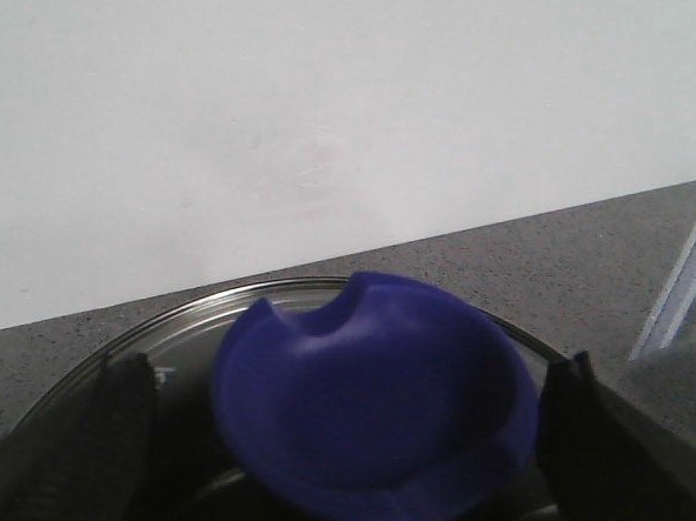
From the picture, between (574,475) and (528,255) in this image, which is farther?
(528,255)

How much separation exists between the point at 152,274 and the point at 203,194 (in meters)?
0.07

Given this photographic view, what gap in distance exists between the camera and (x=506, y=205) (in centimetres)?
51.3

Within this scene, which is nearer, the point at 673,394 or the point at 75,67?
the point at 75,67

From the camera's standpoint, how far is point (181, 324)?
0.595ft

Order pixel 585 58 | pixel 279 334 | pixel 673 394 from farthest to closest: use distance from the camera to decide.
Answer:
pixel 585 58, pixel 673 394, pixel 279 334

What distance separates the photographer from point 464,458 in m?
0.10

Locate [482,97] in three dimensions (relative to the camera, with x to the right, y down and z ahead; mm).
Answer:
(100, -121, 426)

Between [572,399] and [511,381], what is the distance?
18 mm

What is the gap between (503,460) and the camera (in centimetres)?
9.8

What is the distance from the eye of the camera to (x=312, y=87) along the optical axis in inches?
14.23

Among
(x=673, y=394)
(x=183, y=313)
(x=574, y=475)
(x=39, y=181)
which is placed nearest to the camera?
(x=574, y=475)

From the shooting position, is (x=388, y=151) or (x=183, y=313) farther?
(x=388, y=151)

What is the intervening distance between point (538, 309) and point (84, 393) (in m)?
0.39

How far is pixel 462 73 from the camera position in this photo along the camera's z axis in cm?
40.5

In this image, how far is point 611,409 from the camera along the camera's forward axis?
0.09 meters

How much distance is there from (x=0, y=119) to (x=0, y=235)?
0.07 meters

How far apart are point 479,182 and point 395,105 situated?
4.81 inches

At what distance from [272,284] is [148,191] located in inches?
7.49

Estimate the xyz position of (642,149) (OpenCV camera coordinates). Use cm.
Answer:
(27.9, -10.5, 54.8)

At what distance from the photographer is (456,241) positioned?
492 millimetres

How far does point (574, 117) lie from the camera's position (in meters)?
0.48

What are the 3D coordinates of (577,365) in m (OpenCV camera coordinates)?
(0.038, 0.017, 0.098)
